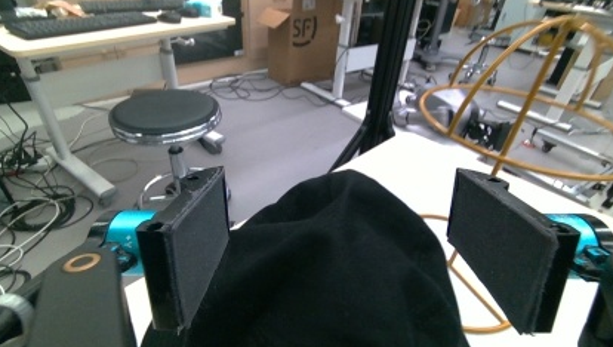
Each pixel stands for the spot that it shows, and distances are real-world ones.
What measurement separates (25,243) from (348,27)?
1.872 meters

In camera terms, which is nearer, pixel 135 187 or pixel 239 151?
pixel 135 187

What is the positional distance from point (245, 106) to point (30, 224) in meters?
1.287

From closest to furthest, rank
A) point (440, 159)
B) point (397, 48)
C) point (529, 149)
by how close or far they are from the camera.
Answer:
point (440, 159)
point (397, 48)
point (529, 149)

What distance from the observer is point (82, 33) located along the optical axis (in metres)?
1.034

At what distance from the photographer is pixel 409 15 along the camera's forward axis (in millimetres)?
1122

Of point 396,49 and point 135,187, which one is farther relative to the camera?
point 135,187

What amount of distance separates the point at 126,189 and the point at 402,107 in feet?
5.259

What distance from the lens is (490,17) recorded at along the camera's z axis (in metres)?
4.275

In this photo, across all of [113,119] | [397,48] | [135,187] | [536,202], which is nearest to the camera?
[536,202]

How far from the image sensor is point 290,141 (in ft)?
5.865

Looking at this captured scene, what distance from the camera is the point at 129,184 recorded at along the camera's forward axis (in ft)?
4.598

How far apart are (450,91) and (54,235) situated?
2049 millimetres

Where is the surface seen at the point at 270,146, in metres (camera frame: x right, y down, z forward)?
(-0.194, -0.147, 1.733)

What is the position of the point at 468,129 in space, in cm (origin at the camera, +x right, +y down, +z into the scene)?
(92.3, -24.9, 181.8)

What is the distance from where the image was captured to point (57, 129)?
1.331 metres

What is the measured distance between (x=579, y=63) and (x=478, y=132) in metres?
0.983

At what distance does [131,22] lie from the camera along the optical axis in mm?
1144

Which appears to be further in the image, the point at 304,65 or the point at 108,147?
the point at 304,65

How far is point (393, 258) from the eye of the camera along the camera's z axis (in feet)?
0.557

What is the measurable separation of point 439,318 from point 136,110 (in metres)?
0.995

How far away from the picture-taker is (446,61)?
10.422ft

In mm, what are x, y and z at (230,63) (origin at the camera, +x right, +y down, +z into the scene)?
(-595, -863, 2511)
